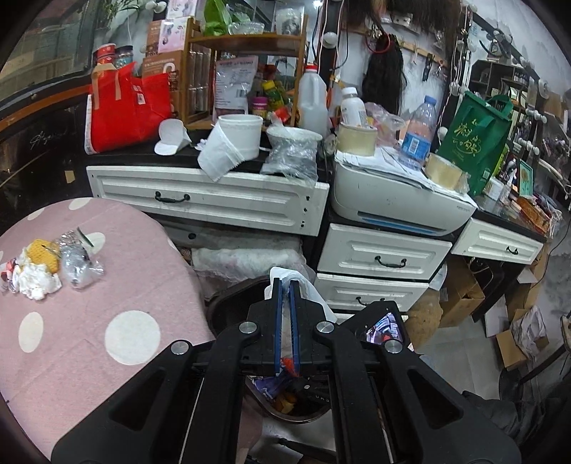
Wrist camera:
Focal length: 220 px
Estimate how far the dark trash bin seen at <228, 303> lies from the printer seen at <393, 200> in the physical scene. I get 42.8 centimetres.
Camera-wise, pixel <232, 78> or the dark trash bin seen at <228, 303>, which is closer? It's the dark trash bin seen at <228, 303>.
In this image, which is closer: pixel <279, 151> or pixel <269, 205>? It's pixel <279, 151>.
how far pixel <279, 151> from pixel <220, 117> About 16.3 centimetres.
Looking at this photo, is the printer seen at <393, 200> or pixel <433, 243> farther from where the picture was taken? I'd go with pixel <433, 243>.
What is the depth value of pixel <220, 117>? Looks like 43.4 centimetres.
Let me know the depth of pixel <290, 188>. I'd say 49.0 centimetres.
